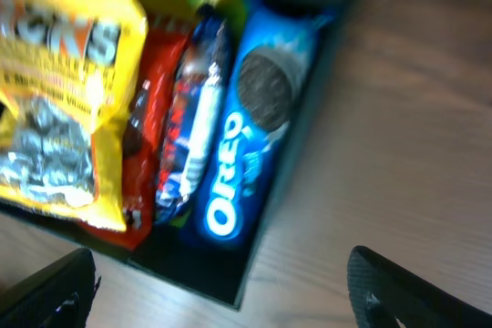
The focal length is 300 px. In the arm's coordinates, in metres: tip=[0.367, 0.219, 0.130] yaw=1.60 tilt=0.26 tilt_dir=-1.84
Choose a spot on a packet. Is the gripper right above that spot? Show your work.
Packet: at (202, 73)
Where the gripper would land: (257, 167)
Error right in the picture ≈ -0.035 m
Error up in the picture ≈ 0.055 m
Picture right, in the arm's axes = (cos(yaw), sin(yaw)) = (cos(1.60), sin(1.60)) = (-0.029, 1.000)
Picture up, in the arm's axes = (-sin(yaw), cos(yaw)) = (-1.000, -0.029)
Move = error right × picture right + error up × picture up = -0.035 × (-0.029, 1.000) + 0.055 × (-1.000, -0.029) = (-0.054, -0.037) m
New position = tip + move = (0.367, 0.219) + (-0.054, -0.037) = (0.313, 0.182) m
Distance to move = √((-0.054)² + (-0.037)²) = 0.065 m
Lined up (within 0.02 m)? 0.065 ≥ 0.02, so no
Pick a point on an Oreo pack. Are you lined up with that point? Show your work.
Oreo pack: at (277, 51)
Where the gripper would land: (257, 167)
Error right in the picture ≈ 0.008 m
Error up in the picture ≈ 0.067 m
Picture right, in the arm's axes = (cos(yaw), sin(yaw)) = (cos(1.60), sin(1.60)) = (-0.029, 1.000)
Picture up, in the arm's axes = (-sin(yaw), cos(yaw)) = (-1.000, -0.029)
Move = error right × picture right + error up × picture up = 0.008 × (-0.029, 1.000) + 0.067 × (-1.000, -0.029) = (-0.067, 0.006) m
New position = tip + move = (0.367, 0.219) + (-0.067, 0.006) = (0.300, 0.225) m
Distance to move = √((-0.067)² + 0.006²) = 0.067 m
Lined up (within 0.02 m)? 0.067 ≥ 0.02, so no
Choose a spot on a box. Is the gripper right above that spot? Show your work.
Box: at (210, 273)
Where the gripper would land: (257, 167)
Error right in the picture ≈ -0.026 m
Error up in the picture ≈ -0.075 m
Picture right, in the arm's axes = (cos(yaw), sin(yaw)) = (cos(1.60), sin(1.60)) = (-0.029, 1.000)
Picture up, in the arm's axes = (-sin(yaw), cos(yaw)) = (-1.000, -0.029)
Move = error right × picture right + error up × picture up = -0.026 × (-0.029, 1.000) + (-0.075) × (-1.000, -0.029) = (0.076, -0.024) m
New position = tip + move = (0.367, 0.219) + (0.076, -0.024) = (0.443, 0.195) m
Distance to move = √(0.076² + (-0.024)²) = 0.080 m
Lined up (within 0.02 m)? 0.080 ≥ 0.02, so no
